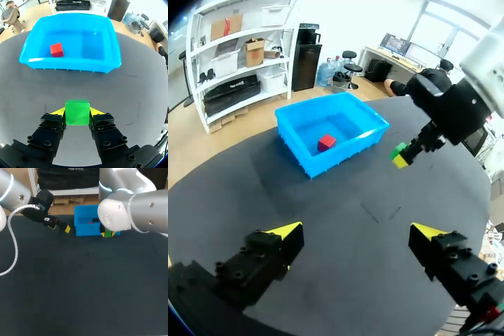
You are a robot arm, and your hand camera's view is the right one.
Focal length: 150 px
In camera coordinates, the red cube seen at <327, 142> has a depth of 12.5 in.
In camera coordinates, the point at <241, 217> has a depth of 8.6 in.
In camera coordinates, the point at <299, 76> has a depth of 64.2 in.
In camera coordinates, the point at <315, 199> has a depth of 10.7 in.
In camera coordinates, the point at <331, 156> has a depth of 10.9 in.
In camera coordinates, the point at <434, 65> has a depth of 65.2 in.
